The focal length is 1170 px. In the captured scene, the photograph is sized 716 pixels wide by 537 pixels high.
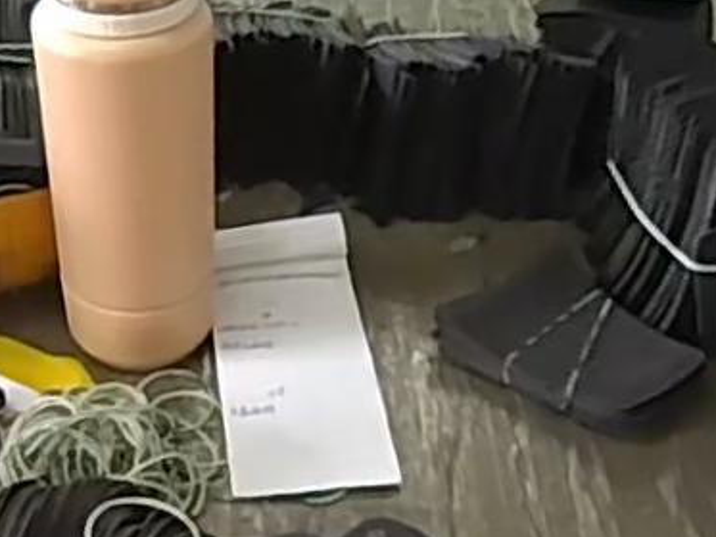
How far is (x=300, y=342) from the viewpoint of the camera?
0.70 meters

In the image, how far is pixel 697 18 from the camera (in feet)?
2.65

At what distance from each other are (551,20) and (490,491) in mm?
350

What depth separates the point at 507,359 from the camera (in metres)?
0.68

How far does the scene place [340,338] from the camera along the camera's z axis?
704mm

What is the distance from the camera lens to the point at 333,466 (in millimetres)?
621

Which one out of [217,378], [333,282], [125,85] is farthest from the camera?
[333,282]

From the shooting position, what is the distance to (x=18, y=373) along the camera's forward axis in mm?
652

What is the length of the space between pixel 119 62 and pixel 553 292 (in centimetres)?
30.1

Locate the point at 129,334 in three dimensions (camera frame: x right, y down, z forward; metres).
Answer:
(-0.130, 0.038, 0.652)

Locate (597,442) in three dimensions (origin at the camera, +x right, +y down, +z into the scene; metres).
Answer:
(0.130, 0.097, 0.660)

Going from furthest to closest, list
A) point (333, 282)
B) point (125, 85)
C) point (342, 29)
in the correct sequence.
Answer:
point (342, 29) → point (333, 282) → point (125, 85)

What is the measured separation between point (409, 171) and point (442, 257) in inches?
2.46

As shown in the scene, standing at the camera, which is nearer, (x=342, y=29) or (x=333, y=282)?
(x=333, y=282)

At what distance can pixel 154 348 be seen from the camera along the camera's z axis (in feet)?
2.18

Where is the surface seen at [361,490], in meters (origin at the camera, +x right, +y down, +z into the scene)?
(0.001, 0.117, 0.612)

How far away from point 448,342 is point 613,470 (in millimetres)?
119

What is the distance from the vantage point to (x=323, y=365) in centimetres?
68.4

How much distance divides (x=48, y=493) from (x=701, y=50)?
0.50 meters

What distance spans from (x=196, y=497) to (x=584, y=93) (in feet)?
1.23

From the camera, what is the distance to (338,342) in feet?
2.30

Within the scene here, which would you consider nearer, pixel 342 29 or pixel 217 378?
pixel 217 378

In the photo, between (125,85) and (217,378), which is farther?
(217,378)
